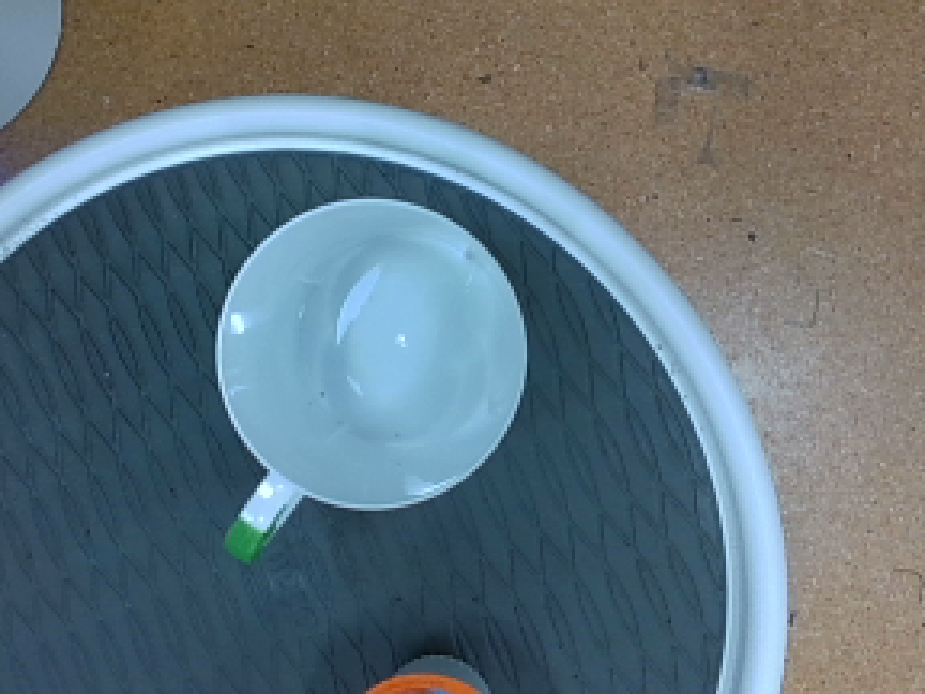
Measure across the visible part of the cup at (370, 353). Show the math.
Physical span ≈ 7.2 cm
Opposite edges: (363, 200), (379, 508)
Span in pixels = √((379 − 363)² + (508 − 200)²) = 308 px
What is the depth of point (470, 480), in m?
0.307
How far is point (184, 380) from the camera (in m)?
0.313
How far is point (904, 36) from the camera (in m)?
0.472
